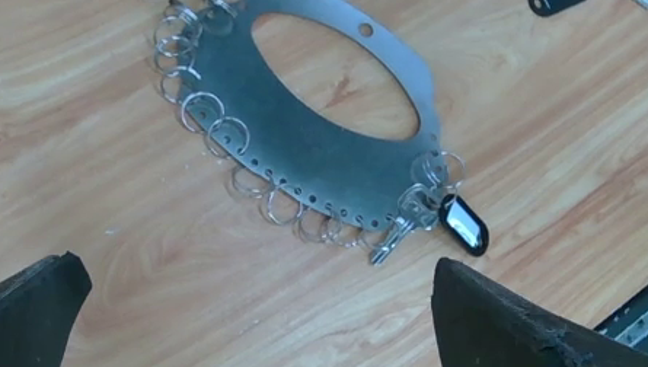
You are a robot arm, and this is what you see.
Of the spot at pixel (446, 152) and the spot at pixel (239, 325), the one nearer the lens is the spot at pixel (239, 325).
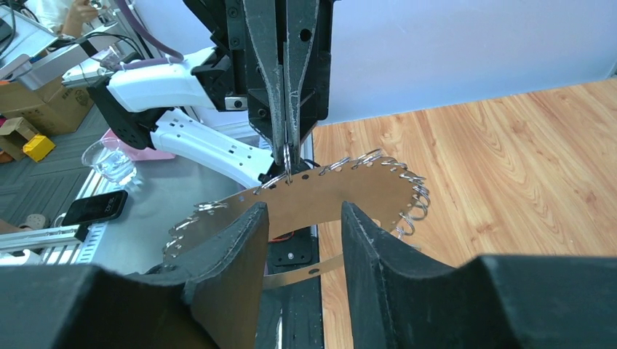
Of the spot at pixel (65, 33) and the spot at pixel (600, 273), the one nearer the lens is the spot at pixel (600, 273).
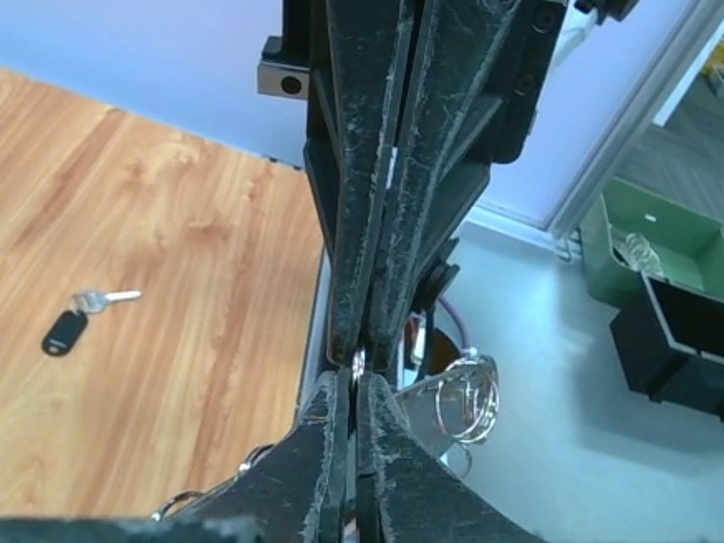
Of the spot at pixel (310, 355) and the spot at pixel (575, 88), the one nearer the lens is the spot at pixel (310, 355).
